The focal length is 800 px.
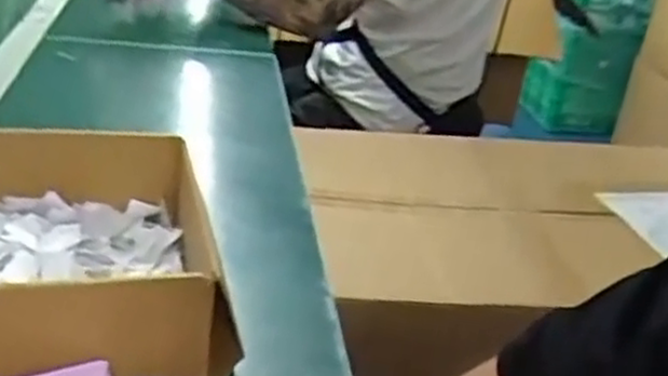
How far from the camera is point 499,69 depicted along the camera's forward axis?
1628mm

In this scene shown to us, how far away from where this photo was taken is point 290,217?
2.128ft

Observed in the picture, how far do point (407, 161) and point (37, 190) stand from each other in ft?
1.595

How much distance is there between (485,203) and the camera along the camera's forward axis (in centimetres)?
90.3

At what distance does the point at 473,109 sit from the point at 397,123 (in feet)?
0.486

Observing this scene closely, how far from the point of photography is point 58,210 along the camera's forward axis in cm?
55.0

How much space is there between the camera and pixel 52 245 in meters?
0.512

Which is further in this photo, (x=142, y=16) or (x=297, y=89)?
(x=297, y=89)

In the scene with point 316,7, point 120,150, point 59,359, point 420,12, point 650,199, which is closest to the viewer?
point 59,359

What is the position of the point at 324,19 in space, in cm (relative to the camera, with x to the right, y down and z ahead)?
(-1.5, -22.8, 112.1)

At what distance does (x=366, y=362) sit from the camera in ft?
2.067

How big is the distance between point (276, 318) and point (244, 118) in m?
0.325

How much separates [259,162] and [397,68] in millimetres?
615

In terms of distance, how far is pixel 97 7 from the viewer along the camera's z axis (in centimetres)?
133.6

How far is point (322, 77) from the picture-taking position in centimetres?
138.7

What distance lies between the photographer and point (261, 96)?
0.893 meters

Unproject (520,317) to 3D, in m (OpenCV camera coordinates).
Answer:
(0.162, 0.113, 0.698)

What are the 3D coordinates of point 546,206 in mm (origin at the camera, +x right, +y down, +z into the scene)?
(239, 23, 920)

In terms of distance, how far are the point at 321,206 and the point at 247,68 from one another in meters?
0.221

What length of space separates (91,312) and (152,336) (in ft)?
0.121

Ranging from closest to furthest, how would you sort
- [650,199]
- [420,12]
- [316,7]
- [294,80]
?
[650,199], [316,7], [420,12], [294,80]

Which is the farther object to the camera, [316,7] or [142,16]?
[142,16]
